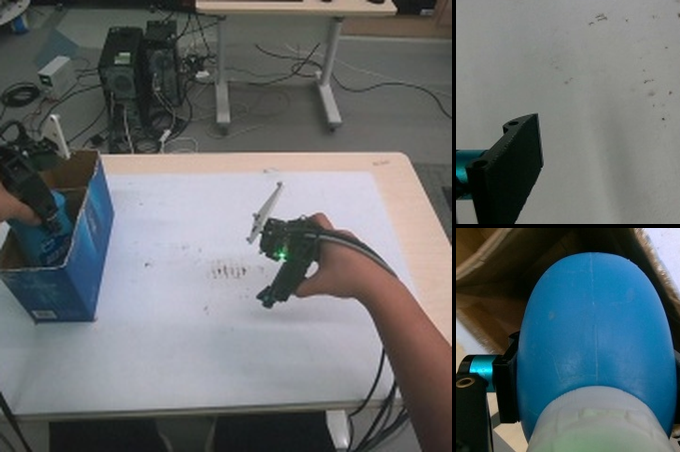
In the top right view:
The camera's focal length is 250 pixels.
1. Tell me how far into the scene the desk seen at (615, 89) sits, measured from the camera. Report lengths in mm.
The depth is 193 mm.
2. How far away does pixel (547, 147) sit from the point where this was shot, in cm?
Approximately 20.3 cm.
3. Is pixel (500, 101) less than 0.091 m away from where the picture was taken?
No
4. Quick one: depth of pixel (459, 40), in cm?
Approximately 22.1 cm.
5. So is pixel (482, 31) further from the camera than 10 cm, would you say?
Yes
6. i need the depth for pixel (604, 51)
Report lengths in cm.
It's about 19.6 cm away.
